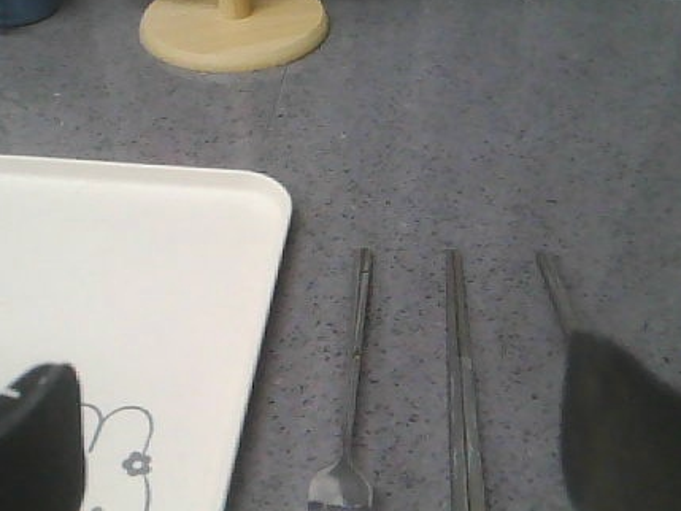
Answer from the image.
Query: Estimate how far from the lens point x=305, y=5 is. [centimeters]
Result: About 61.0 cm
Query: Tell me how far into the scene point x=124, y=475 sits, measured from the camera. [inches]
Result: About 12.4 in
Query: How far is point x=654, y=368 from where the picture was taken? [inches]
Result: About 14.2 in
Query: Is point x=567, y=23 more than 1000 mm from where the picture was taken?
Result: No
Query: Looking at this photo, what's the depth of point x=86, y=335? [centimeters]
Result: About 36.7 cm
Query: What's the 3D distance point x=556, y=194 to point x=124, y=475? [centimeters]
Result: About 27.9 cm
